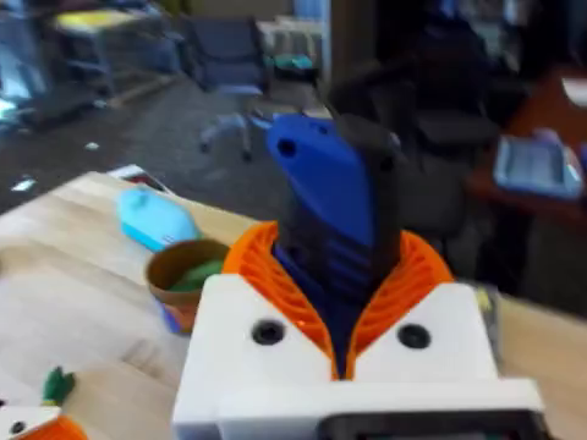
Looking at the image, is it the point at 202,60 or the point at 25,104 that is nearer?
the point at 202,60

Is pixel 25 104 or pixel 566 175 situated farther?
pixel 25 104

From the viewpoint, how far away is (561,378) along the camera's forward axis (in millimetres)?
621

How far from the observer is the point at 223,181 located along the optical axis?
3.007 m

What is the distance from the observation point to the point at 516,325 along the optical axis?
70.5 centimetres

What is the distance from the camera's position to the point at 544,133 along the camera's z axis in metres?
1.544

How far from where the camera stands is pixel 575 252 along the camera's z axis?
6.935 ft

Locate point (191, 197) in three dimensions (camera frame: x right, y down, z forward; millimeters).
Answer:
(-632, -143, 2847)

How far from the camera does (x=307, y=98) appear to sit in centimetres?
426.4

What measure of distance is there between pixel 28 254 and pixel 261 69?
257.7 centimetres

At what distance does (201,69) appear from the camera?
10.542ft

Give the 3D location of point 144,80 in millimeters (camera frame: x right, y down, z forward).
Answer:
(-1609, -1529, 4983)

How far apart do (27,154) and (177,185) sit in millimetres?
1310

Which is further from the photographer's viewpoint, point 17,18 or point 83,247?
point 17,18

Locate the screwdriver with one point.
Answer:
(322, 208)

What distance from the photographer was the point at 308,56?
4.472 metres

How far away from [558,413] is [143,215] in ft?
2.552

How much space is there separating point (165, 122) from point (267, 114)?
88.5 cm
